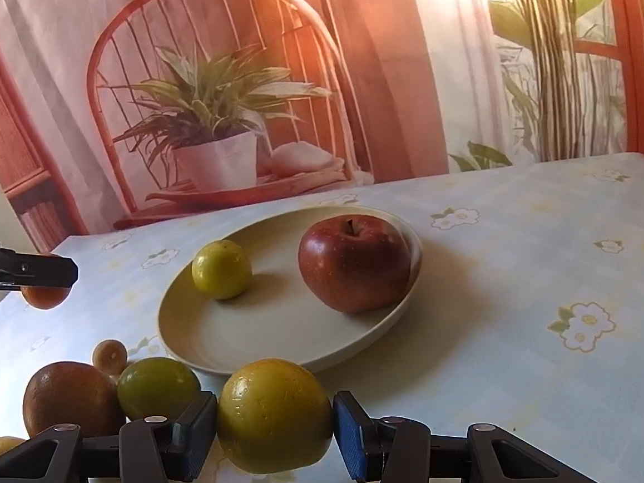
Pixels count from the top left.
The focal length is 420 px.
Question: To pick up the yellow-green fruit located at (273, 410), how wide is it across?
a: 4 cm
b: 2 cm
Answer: a

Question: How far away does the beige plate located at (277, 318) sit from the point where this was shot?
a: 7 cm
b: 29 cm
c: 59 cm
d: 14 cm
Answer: b

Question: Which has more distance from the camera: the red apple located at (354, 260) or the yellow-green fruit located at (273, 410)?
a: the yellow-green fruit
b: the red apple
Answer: b

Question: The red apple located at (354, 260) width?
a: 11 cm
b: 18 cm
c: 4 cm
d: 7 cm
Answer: d

